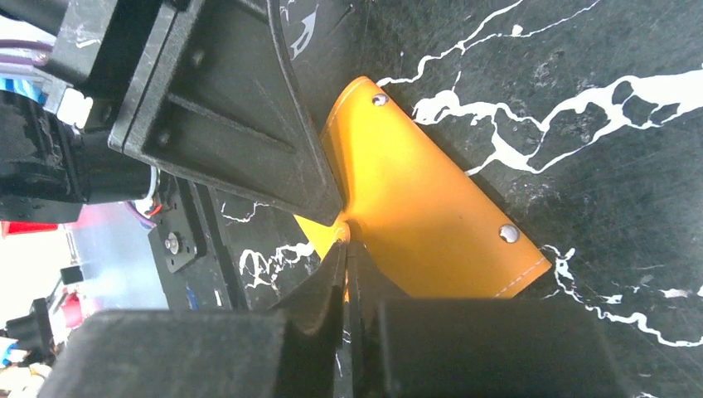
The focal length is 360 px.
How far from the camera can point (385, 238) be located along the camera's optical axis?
0.479 ft

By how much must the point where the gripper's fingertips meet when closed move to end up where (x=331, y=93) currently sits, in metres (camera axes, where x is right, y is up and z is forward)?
(-0.009, 0.074, 0.030)

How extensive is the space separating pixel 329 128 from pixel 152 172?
213 millimetres

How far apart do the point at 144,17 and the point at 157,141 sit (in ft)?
0.122

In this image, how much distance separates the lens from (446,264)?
13.0 cm

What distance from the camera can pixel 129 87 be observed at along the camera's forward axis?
10.8 centimetres

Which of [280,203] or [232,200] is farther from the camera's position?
[232,200]

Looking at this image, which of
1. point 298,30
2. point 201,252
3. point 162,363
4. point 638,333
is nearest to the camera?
point 162,363

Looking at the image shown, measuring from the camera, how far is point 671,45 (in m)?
0.095

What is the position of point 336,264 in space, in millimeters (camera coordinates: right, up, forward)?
(-5, -19, 112)

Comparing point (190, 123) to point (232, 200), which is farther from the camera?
point (232, 200)

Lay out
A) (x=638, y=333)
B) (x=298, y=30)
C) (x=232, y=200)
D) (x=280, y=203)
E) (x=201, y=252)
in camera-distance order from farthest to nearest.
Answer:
(x=201, y=252), (x=232, y=200), (x=298, y=30), (x=280, y=203), (x=638, y=333)

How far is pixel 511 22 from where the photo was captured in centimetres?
12.0

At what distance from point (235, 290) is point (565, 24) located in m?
0.269

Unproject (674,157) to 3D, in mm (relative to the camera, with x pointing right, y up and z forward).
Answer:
(88, 12, 97)

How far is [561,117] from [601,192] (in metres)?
0.026

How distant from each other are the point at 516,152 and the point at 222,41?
107 mm

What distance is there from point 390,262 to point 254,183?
62mm

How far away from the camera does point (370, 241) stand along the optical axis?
0.150 meters

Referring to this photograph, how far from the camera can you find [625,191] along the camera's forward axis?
0.345ft

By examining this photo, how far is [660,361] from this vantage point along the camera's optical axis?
10.4 cm

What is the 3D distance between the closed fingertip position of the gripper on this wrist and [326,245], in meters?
0.026

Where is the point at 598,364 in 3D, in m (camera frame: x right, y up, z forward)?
(0.021, -0.014, 0.030)

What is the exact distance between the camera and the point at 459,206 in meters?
0.129

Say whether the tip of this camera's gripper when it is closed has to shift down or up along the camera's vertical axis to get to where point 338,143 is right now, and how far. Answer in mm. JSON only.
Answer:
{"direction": "up", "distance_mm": 45}

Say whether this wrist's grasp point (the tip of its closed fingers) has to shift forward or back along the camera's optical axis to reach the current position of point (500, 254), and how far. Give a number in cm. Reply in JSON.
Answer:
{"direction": "back", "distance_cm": 2.9}
